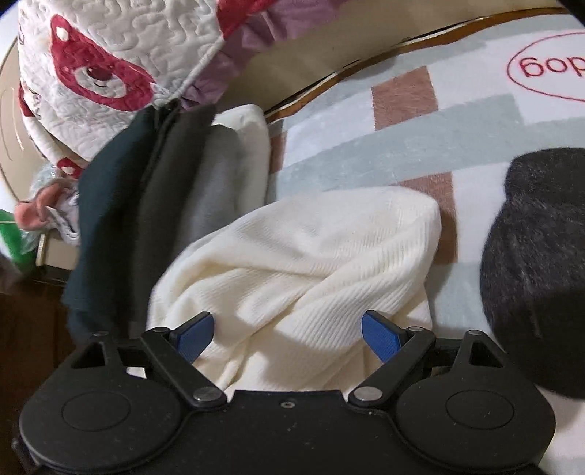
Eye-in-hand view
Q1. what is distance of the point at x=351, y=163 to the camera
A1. I'd say 26.3 centimetres.

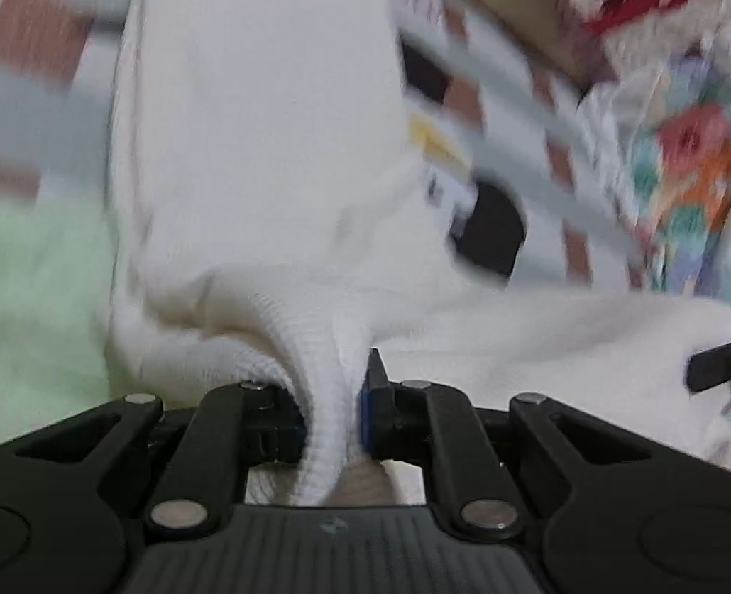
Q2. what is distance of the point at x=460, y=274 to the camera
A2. I'd say 46.1 centimetres.

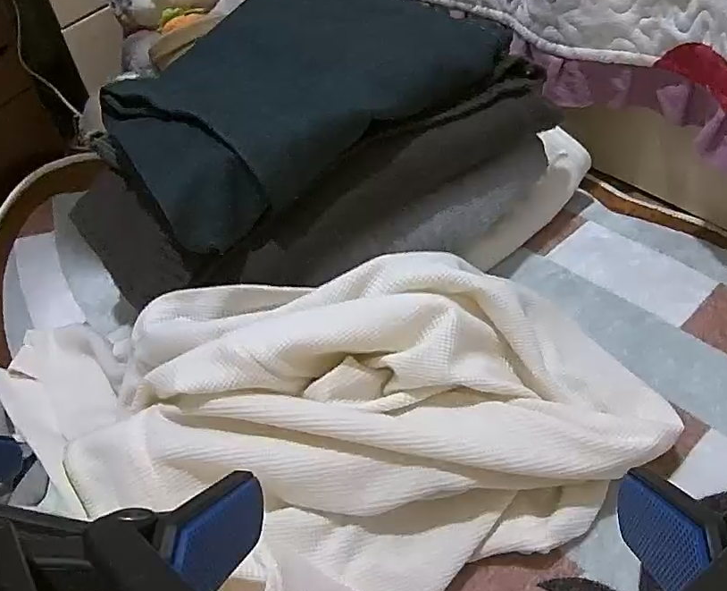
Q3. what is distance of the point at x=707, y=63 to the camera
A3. I'd say 43.5 centimetres.

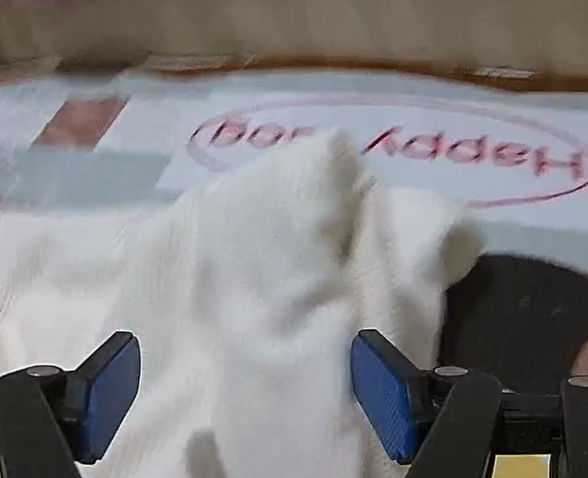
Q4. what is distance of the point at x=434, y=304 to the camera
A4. I'd say 24.3 centimetres.

